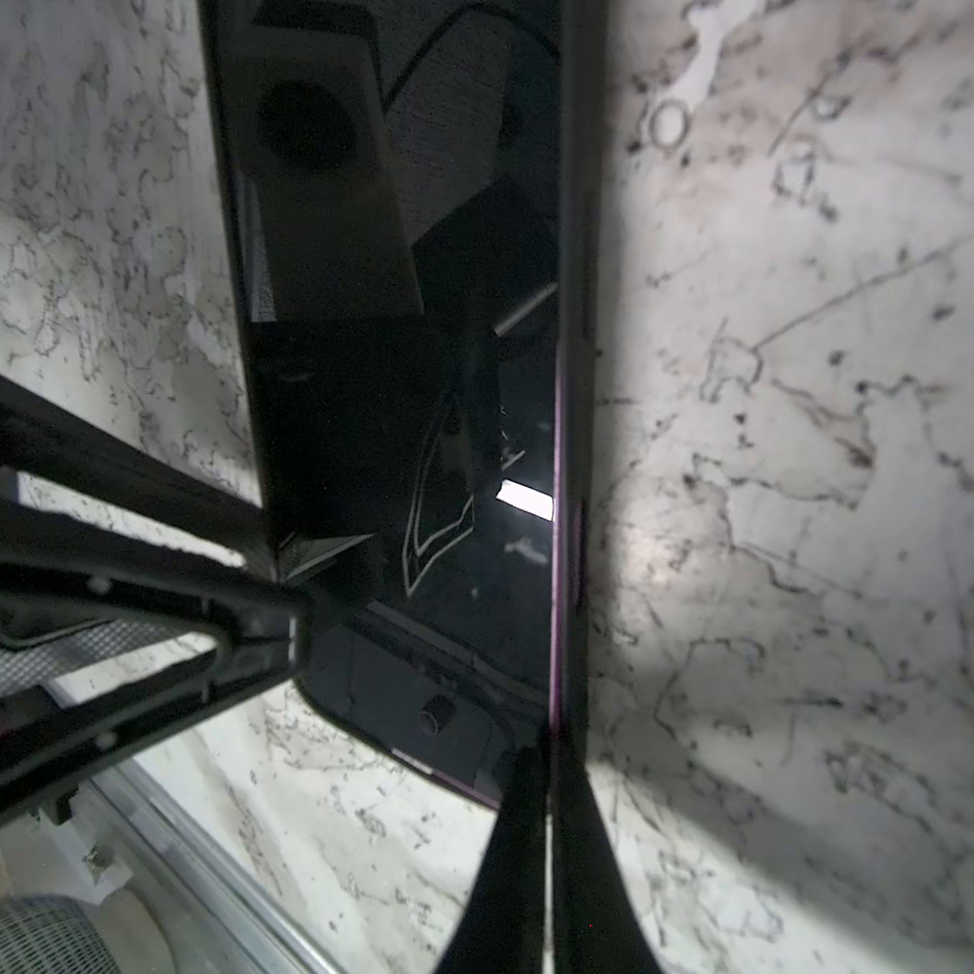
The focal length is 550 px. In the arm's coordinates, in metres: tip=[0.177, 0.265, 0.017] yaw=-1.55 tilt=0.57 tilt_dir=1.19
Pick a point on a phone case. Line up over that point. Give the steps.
Phone case: pixel (577, 338)
Going straight down, the gripper lands at: (577, 736)
Offset right in the image ≈ 0.000 m
Offset up in the image ≈ 0.070 m
Image right, in the arm's axes = (cos(yaw), sin(yaw)) = (cos(-1.55), sin(-1.55)) = (0.021, -1.000)
Image up, in the arm's axes = (-sin(yaw), cos(yaw)) = (1.000, 0.021)
Move = offset right · image right + offset up · image up = 0.000 · (0.021, -1.000) + 0.070 · (1.000, 0.021) = (0.070, 0.001) m
Goal = tip + move = (0.177, 0.265) + (0.070, 0.001) = (0.247, 0.266) m
Length of the move = √(0.070² + 0.001²) = 0.070 m
Lined up before moving (within 0.02 m)? 0.070 ≥ 0.02, so no
